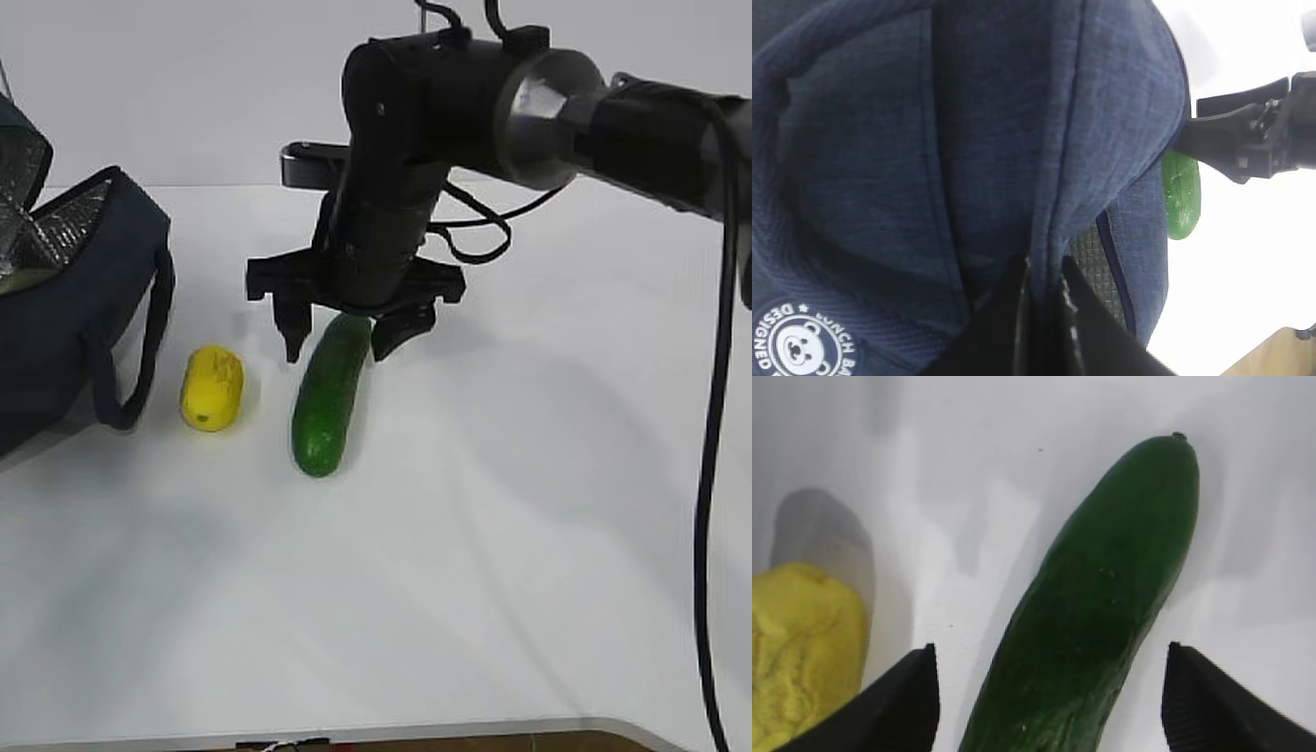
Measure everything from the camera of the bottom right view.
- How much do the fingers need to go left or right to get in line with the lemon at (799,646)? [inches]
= left: 2.9
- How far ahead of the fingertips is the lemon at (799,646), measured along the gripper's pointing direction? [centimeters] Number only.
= 1.8
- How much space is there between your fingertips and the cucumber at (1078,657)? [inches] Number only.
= 0.4
